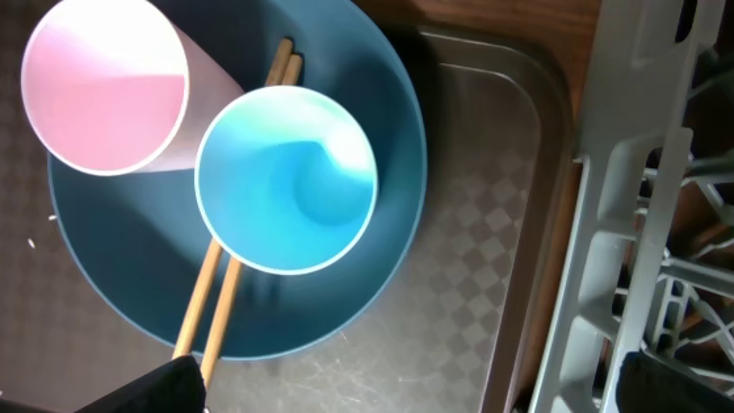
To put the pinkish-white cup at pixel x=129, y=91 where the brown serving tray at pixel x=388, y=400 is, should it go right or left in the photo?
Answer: right
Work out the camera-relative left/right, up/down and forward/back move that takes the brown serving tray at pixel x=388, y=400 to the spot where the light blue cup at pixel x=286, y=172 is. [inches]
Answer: 2.3 to the left, 5.5 up and 0.8 back
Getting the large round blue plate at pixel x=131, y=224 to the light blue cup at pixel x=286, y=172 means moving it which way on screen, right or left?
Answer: right
